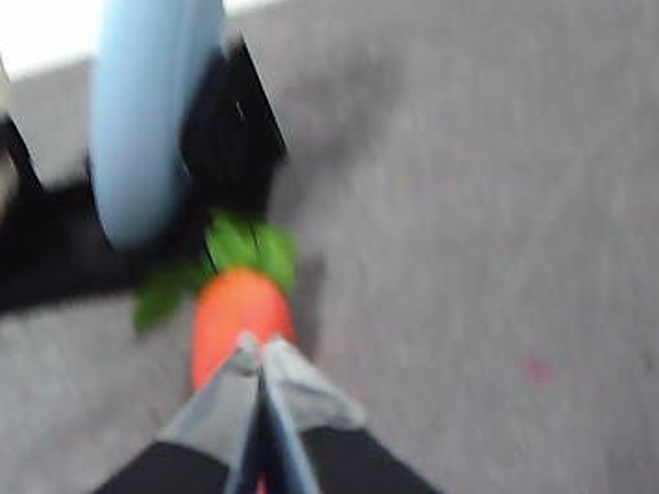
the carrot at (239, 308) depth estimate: 33.3 cm.
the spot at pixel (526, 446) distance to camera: 29.0 cm.
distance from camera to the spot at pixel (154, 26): 33.6 cm.
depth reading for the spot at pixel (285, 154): 50.9 cm.
